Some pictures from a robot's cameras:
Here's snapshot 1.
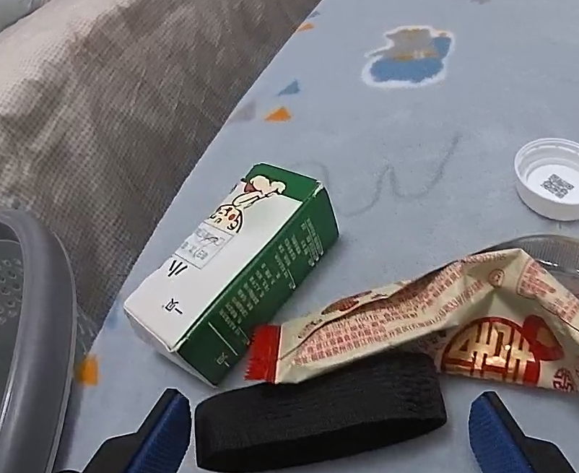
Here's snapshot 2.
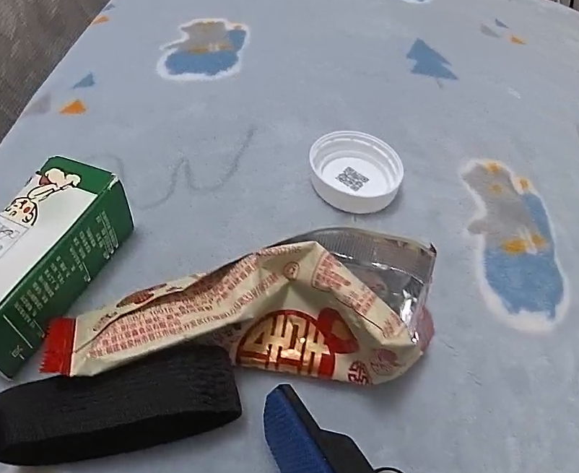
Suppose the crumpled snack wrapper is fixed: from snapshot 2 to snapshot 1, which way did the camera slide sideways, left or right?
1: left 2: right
1: left
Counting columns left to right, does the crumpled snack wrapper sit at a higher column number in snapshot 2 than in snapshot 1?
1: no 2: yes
1: no
